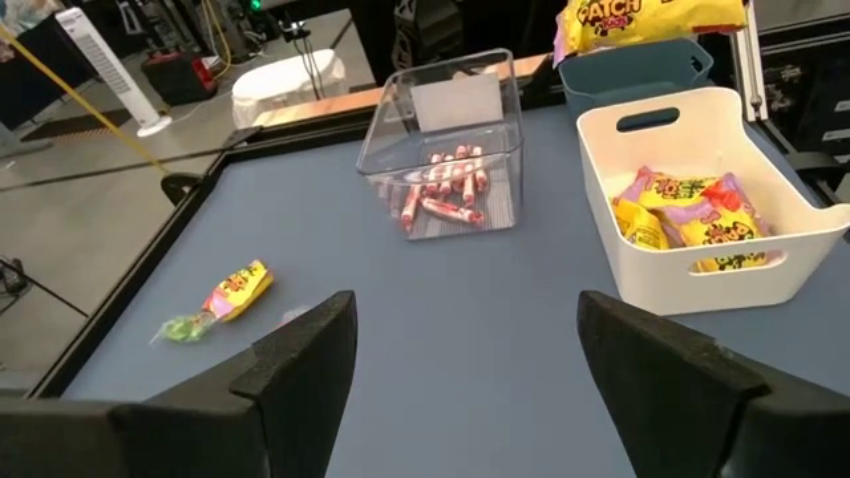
Only counting the approach direction, the white bin at (700, 145) is forward of the fingertip plane by 31.7cm.
With respect to the gripper tips, the lateral displacement of the yellow packet at (639, 225) is 15.8cm to the right.
Relative to the end effector, the white bin at (700, 145) falls on the right.
The forward distance from the fingertips along the approach axis to the yellow packet at (639, 225) is 23.2cm.
The up/down move of the end effector in its own frame that lines it up with the white bin at (700, 145) is 0.4cm up.
